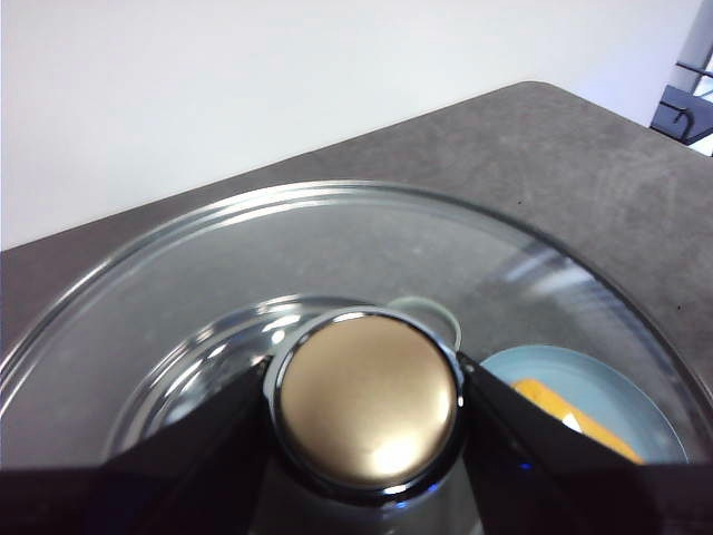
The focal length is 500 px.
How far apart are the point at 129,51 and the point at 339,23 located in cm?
29.4

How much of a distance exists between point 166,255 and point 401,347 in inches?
8.14

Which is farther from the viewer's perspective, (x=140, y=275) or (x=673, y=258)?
(x=673, y=258)

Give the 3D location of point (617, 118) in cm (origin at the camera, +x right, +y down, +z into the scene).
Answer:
(45.8, -27.1, 92.2)

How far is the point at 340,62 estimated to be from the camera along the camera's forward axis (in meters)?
0.776

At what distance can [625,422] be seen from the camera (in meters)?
0.429

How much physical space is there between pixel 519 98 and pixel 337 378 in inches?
38.99

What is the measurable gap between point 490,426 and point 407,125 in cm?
84.4

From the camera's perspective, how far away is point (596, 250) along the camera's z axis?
25.76 inches

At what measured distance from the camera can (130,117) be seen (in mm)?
642

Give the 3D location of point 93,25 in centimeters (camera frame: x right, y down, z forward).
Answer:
(-30.0, -26.8, 55.9)

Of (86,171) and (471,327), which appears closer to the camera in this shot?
(471,327)

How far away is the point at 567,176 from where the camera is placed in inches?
30.69

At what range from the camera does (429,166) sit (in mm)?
796

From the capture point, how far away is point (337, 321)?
116 millimetres

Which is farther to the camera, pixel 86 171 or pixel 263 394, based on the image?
pixel 86 171

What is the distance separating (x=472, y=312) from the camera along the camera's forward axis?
1.516 ft
